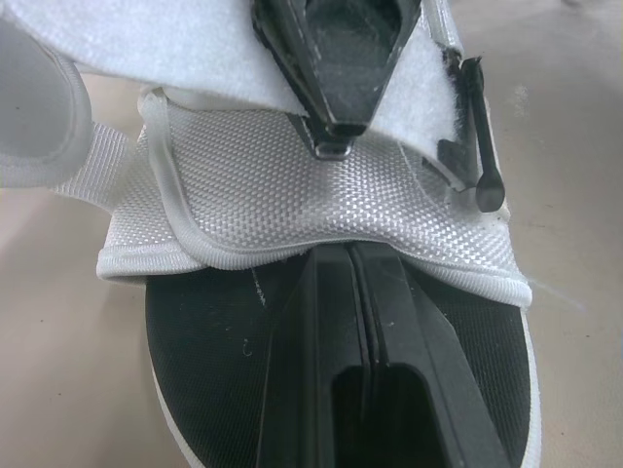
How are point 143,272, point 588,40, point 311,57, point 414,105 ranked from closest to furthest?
point 311,57 → point 414,105 → point 143,272 → point 588,40

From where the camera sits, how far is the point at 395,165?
94 millimetres

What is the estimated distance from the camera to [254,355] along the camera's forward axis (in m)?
0.088

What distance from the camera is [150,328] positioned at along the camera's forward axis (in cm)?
10.0

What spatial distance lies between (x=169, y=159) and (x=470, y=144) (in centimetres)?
8.0

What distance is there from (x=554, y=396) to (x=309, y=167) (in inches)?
2.96

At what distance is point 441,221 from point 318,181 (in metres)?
0.030

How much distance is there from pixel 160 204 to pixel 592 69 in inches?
7.42

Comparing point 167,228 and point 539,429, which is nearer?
point 539,429

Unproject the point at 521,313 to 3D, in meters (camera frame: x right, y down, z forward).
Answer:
(0.051, 0.019, 0.094)

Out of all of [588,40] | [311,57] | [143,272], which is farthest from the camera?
[588,40]

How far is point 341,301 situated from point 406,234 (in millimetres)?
28

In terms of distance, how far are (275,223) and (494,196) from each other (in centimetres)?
4.8

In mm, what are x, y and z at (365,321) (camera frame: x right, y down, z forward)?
(9, 14, 63)

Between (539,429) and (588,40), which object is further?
(588,40)

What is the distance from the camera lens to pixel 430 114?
81 mm

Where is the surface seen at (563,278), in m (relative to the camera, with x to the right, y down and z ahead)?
(0.066, 0.011, 0.100)

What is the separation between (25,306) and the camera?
12.6 centimetres

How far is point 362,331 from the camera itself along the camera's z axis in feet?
0.201

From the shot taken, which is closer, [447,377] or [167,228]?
[447,377]

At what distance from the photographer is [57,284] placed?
0.429 ft

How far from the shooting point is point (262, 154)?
0.099 metres

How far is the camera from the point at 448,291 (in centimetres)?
9.1
